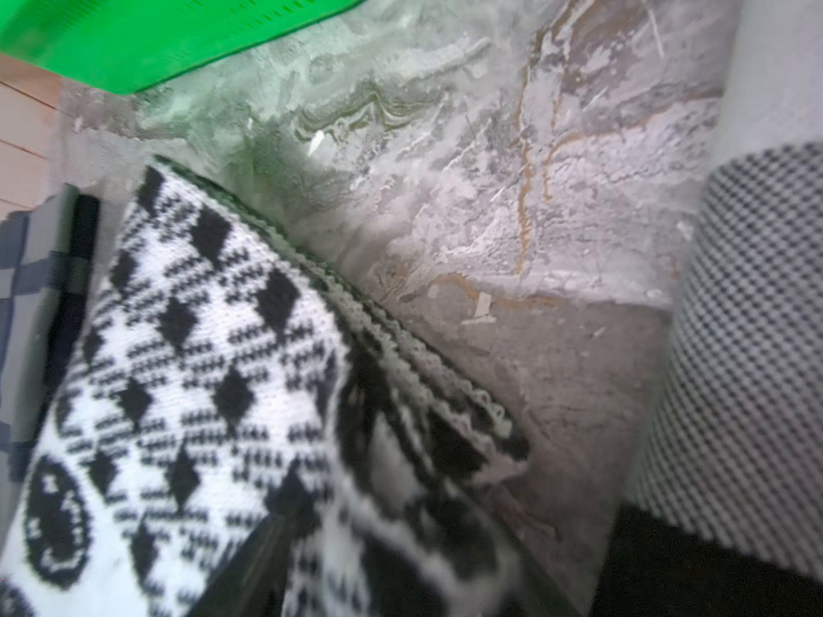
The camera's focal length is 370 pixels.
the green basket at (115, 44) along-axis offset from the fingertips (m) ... 0.22
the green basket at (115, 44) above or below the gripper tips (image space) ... above
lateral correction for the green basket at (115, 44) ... left
